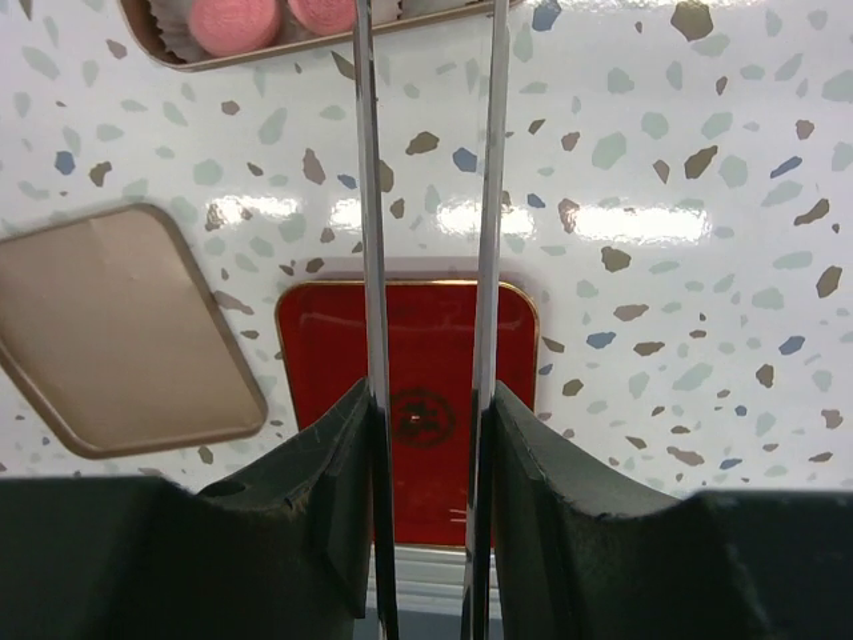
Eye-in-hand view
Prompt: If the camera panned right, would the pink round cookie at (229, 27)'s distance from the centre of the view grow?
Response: Yes

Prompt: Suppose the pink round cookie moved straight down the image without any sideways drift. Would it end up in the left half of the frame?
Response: Yes

